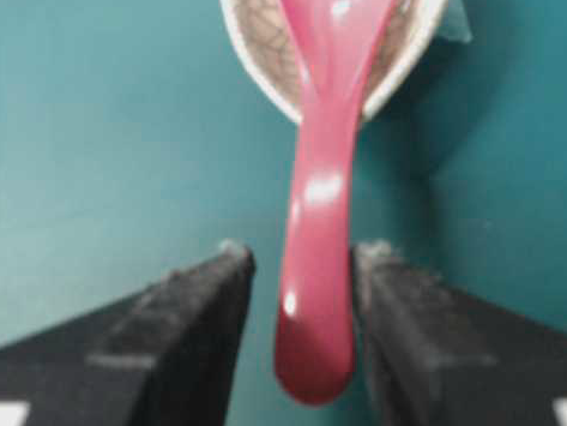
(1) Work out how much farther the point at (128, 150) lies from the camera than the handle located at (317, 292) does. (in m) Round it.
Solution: 0.08 meters
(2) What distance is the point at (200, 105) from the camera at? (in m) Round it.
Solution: 0.23 meters
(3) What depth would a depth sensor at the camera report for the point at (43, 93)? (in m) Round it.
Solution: 0.24 meters
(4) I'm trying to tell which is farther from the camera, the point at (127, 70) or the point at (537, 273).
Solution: the point at (127, 70)
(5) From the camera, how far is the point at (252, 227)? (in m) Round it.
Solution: 0.21 meters
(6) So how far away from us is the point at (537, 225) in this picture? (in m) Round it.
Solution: 0.19 meters
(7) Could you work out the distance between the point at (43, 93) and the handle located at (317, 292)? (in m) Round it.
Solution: 0.13 meters
